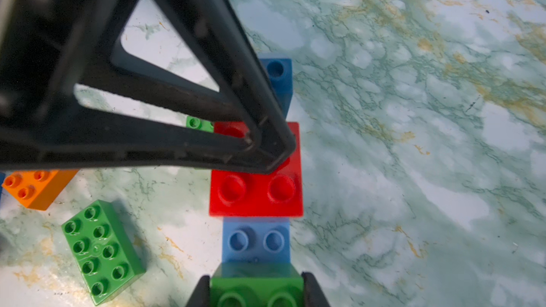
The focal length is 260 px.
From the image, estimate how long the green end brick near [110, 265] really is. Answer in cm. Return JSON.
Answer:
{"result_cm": 6.2}
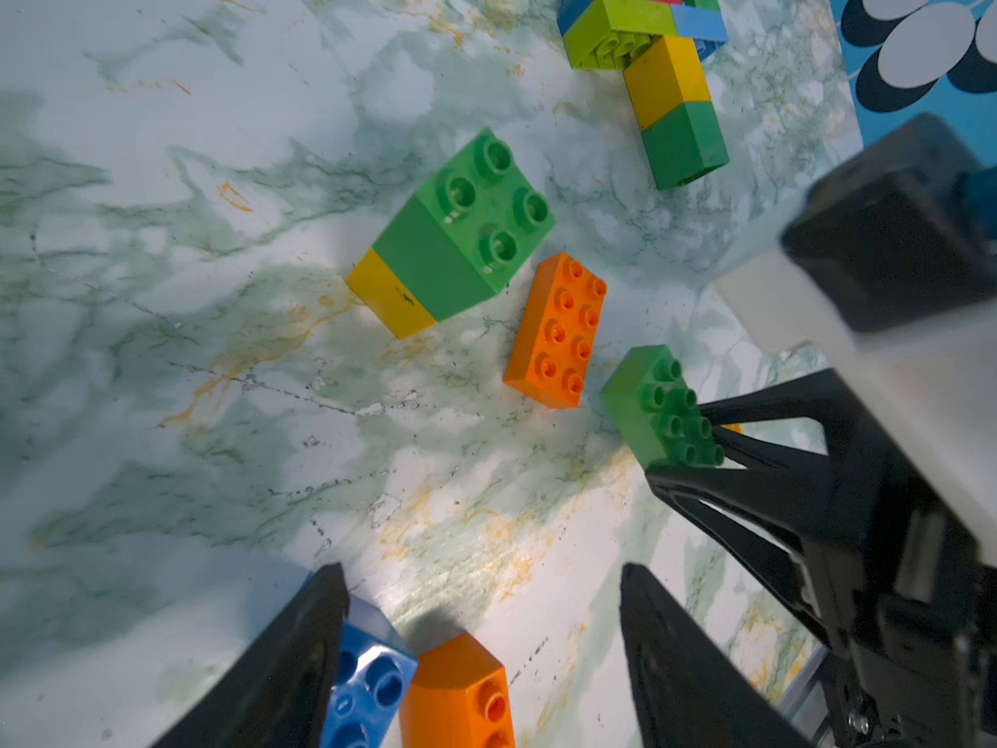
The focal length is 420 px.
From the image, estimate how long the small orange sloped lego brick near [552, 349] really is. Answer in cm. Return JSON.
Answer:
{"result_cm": 6.5}
